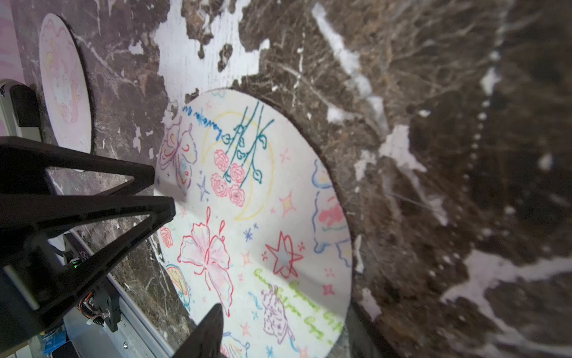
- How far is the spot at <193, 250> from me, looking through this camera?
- 16 cm
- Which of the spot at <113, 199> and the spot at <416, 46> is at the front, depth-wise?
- The spot at <416, 46>
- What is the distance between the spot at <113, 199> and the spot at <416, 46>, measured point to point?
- 16 cm
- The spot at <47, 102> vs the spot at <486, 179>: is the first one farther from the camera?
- Yes
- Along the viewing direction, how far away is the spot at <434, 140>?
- 7 cm
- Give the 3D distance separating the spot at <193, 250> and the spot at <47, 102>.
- 36 cm
